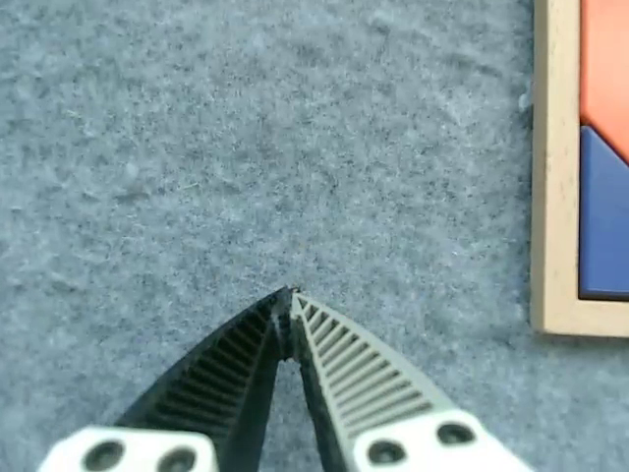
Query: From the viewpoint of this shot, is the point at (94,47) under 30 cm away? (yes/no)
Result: yes
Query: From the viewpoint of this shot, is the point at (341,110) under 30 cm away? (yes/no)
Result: yes
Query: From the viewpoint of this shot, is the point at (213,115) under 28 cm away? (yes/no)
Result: yes
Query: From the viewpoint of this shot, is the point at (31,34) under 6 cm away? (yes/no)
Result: no
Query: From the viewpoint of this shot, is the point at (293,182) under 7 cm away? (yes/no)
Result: no
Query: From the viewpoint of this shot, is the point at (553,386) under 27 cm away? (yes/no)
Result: yes
